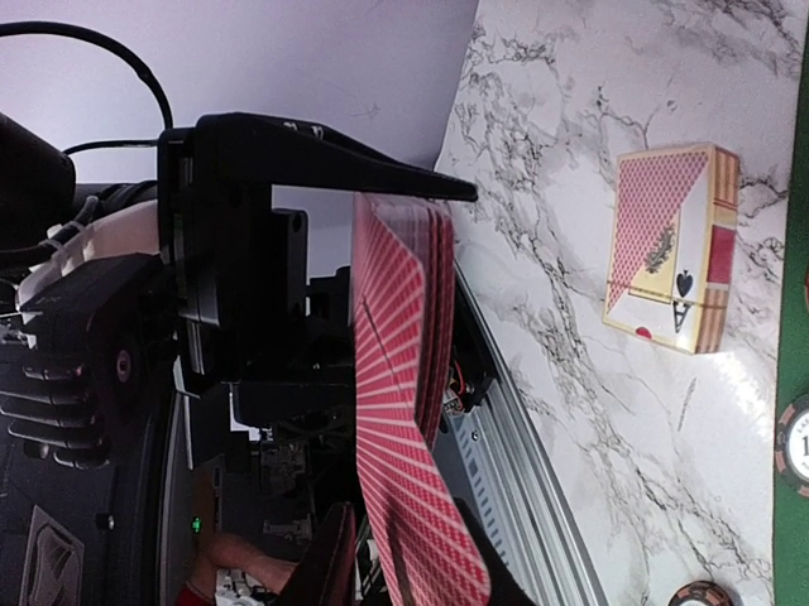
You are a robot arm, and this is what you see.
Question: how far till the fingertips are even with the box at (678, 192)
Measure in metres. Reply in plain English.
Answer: The forward distance from the fingertips along the approach axis to the box is 0.104 m.

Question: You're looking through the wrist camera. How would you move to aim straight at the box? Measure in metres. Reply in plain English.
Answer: The planar move that aligns the end effector with the box is 0.126 m to the right and 0.060 m up.

